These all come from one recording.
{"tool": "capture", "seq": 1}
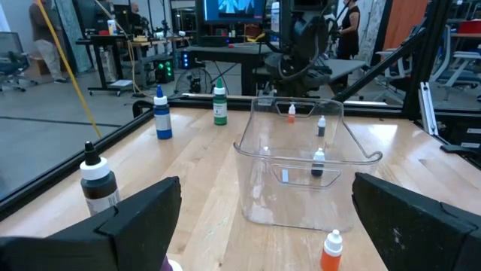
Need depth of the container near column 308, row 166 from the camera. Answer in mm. 248 millimetres
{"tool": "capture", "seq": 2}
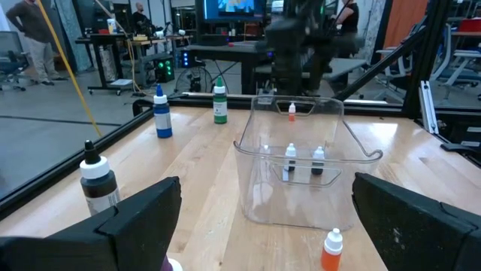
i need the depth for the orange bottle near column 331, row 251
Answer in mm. 236 millimetres
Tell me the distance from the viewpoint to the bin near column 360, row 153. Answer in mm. 318 millimetres
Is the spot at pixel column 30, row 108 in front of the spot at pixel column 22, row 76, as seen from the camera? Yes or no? yes
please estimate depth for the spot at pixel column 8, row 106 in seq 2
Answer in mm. 3305 millimetres
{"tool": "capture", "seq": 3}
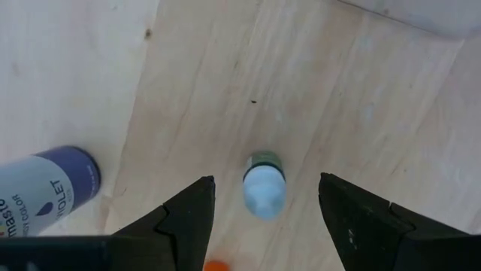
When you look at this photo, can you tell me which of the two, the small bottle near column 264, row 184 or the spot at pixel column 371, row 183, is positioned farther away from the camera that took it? the spot at pixel column 371, row 183
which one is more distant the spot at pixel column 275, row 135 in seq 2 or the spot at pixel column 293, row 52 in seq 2 the spot at pixel column 275, row 135 in seq 2
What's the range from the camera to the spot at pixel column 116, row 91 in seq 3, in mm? 125 millimetres
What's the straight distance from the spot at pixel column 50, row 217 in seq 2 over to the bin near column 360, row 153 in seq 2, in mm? 424 millimetres
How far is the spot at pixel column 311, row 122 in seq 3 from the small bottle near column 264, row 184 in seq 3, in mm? 45 millimetres
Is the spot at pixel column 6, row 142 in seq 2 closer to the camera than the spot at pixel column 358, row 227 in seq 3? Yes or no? no
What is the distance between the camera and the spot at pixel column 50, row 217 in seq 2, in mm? 326 millimetres
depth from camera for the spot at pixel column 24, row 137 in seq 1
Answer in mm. 2432 millimetres
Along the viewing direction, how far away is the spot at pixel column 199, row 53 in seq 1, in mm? 1192 millimetres
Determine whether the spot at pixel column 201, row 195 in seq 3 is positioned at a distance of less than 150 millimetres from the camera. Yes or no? yes
